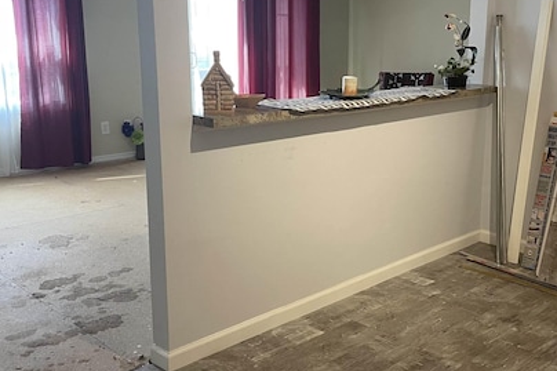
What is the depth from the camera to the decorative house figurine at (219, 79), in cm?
260.7
